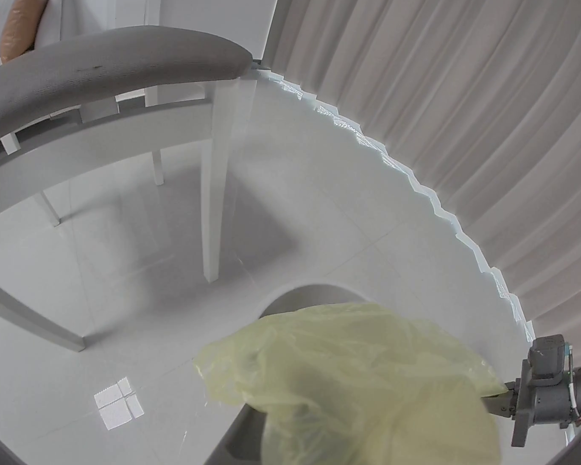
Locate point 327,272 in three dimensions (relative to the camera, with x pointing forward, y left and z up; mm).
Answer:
(604, -105, -111)

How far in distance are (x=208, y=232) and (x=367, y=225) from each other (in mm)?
611

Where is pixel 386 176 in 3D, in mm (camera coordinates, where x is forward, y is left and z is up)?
(1118, -512, 306)

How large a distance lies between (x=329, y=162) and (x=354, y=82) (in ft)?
2.289

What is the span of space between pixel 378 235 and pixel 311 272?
342 mm

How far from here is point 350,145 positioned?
1.205 m

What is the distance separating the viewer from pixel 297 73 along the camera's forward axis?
1491 mm

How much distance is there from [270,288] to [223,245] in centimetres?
16.7

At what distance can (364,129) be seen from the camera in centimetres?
129.7

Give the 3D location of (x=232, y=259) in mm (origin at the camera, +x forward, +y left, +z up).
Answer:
(538, 147, -65)

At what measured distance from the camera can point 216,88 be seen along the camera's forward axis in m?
0.183

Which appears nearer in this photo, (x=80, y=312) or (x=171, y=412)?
(x=171, y=412)

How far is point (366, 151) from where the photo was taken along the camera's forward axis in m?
1.234

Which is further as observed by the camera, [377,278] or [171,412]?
[377,278]

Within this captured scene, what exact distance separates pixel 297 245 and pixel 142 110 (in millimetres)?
514

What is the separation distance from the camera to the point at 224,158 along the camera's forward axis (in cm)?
25.6

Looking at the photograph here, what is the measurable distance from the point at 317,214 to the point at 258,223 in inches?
8.47

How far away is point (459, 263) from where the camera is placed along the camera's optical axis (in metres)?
0.876

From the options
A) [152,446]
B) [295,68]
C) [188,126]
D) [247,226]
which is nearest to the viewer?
[188,126]

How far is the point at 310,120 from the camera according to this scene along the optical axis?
126.4cm

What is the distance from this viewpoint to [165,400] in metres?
0.299

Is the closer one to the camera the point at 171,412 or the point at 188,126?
the point at 188,126

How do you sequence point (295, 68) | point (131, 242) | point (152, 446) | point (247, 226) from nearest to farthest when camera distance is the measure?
point (152, 446) → point (131, 242) → point (247, 226) → point (295, 68)
